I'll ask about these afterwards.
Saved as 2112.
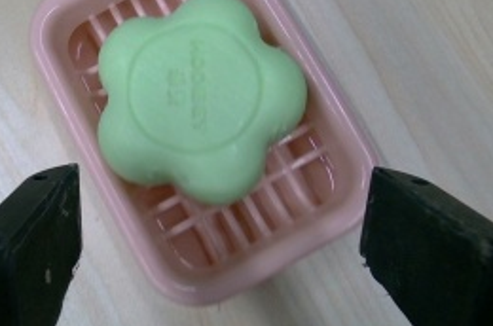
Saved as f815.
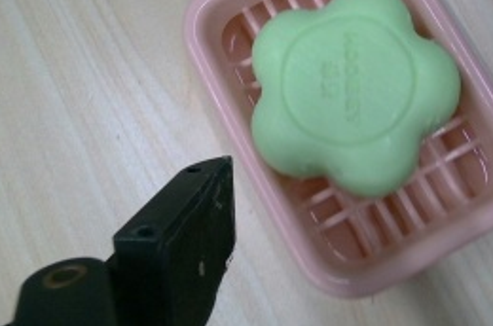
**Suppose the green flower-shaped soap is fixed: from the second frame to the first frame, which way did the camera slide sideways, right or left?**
right

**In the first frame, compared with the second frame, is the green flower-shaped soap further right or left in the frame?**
left

